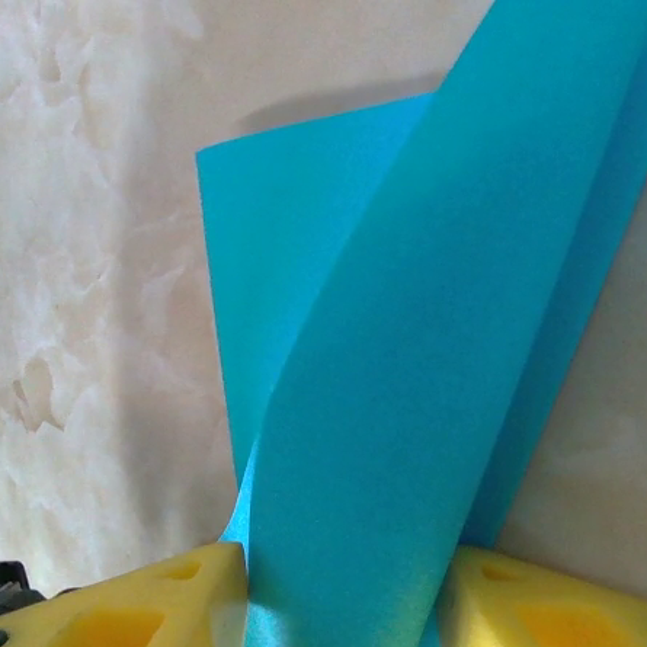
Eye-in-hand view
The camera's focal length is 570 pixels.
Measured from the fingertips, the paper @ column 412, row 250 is 53 millimeters away.
